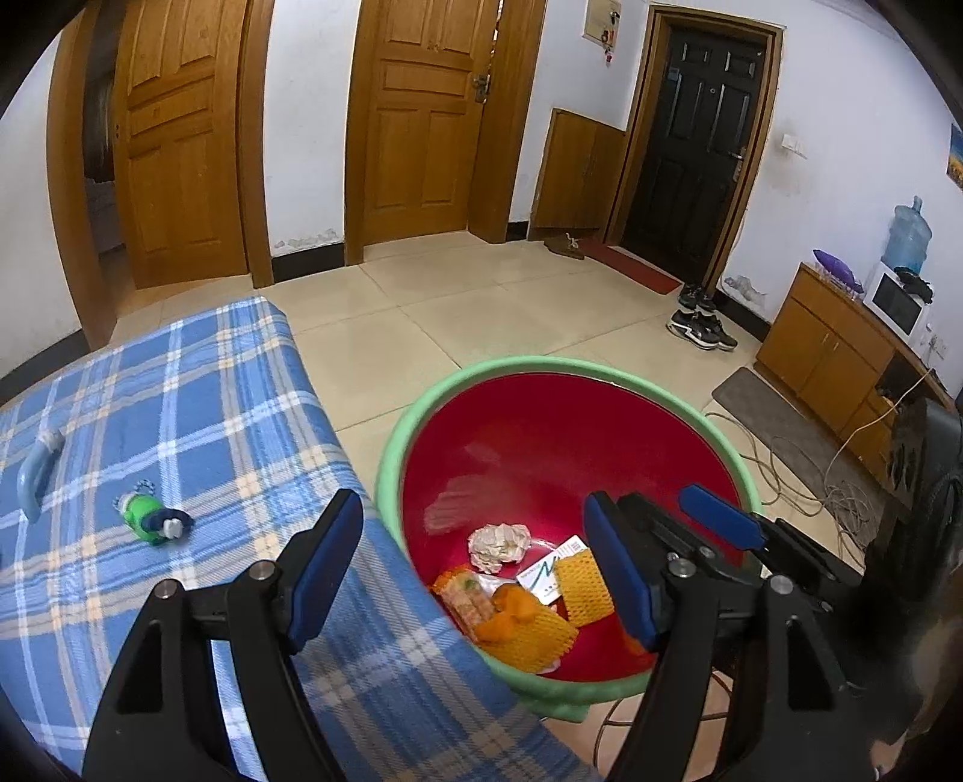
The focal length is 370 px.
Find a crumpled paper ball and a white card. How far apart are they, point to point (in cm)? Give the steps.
Crumpled paper ball: at (498, 543), depth ≈ 37.5 cm
White card: at (545, 578), depth ≈ 37.3 cm
Offset across the image ≈ 7.0 cm
Depth offset = 37.5 - 37.3 = 0.2 cm
Total distance = √(offset across the image² + depth offset²) = √(7.0² + 0.2²) = 7.0 cm
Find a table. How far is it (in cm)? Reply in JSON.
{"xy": [199, 421], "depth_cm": 17.7}
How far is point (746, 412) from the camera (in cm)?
117.2
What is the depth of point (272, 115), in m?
0.943
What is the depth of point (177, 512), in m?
0.122
